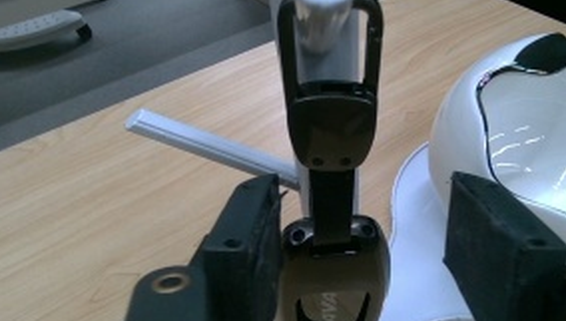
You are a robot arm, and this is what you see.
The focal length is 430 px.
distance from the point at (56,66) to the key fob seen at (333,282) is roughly 71 inches
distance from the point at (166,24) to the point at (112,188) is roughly 65 inches
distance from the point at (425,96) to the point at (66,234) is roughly 12 inches
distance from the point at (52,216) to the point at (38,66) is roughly 63 inches
